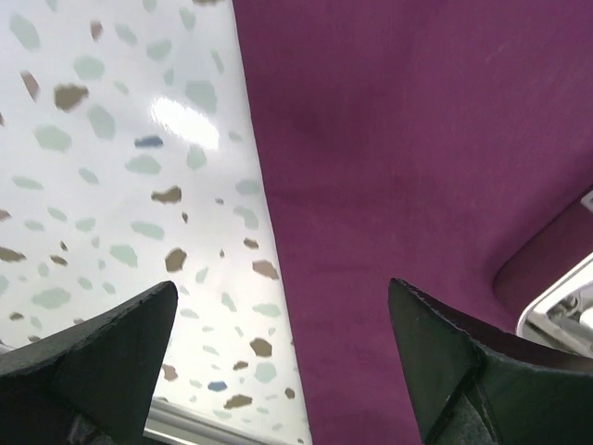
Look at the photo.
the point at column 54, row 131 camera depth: 203 millimeters
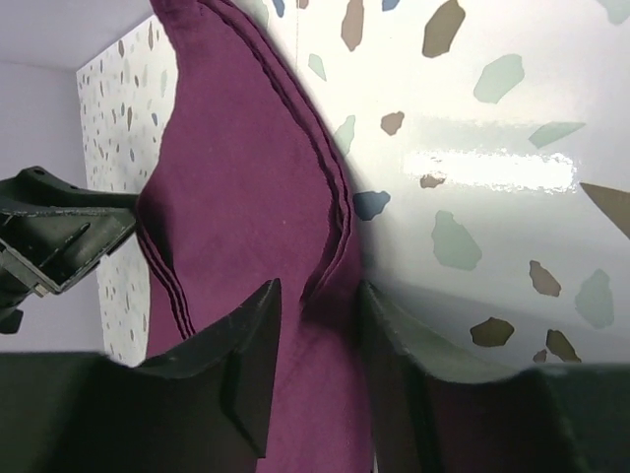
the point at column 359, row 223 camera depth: 150 millimeters
